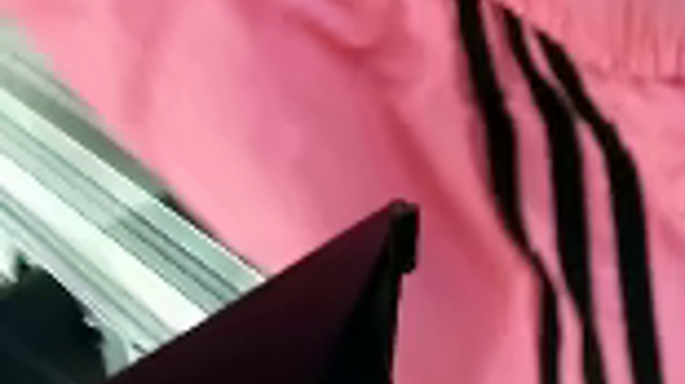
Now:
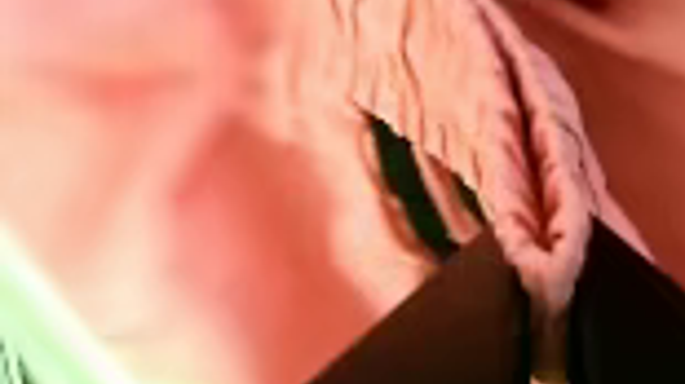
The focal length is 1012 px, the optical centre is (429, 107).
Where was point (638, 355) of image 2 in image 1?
on the gripper
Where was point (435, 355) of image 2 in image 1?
on the gripper
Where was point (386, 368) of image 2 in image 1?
on the gripper
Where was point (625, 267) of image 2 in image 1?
on the gripper
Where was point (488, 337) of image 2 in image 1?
on the gripper
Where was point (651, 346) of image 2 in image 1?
on the gripper
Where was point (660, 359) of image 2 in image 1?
on the gripper
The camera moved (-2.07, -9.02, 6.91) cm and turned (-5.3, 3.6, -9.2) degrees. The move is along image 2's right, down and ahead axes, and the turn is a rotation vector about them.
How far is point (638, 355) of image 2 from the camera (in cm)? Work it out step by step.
In image 1: it moves with the camera, so can't triangulate
Depth ≈ 11.4 cm
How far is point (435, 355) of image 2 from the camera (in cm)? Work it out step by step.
In image 1: it moves with the camera, so can't triangulate
Depth ≈ 11.2 cm
